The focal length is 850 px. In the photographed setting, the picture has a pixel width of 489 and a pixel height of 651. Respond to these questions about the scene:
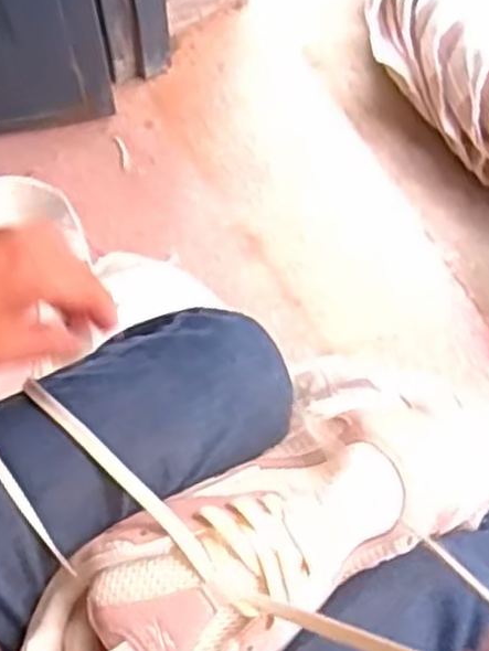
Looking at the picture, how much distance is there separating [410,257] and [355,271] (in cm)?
6.9

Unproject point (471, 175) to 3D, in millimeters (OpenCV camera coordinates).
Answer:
(277, -180, 1068)

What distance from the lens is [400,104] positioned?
1.099 m

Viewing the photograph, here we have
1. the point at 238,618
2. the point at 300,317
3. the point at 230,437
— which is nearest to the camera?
the point at 238,618

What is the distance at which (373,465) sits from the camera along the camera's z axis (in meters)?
0.442

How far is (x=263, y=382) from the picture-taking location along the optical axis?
47.8cm

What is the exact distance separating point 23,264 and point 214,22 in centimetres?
79.4

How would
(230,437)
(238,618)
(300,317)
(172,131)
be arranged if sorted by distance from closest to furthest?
(238,618)
(230,437)
(300,317)
(172,131)

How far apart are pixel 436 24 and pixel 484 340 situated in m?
0.350

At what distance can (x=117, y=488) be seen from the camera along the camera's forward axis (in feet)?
1.438

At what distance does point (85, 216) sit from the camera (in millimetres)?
1004

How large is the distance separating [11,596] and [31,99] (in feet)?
2.256

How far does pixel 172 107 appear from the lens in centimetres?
106.0

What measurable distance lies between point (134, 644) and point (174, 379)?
0.140 meters

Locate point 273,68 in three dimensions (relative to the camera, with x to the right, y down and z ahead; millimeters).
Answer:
(35, -315, 1089)

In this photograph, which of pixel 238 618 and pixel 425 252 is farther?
pixel 425 252

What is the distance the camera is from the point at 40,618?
16.66 inches

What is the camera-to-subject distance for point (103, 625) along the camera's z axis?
397 millimetres

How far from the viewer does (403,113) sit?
1098mm

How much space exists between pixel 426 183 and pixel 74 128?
43.1cm

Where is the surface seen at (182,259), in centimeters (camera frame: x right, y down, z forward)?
(-7.0, -7.3, 96.9)

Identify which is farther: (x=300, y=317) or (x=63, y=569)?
(x=300, y=317)
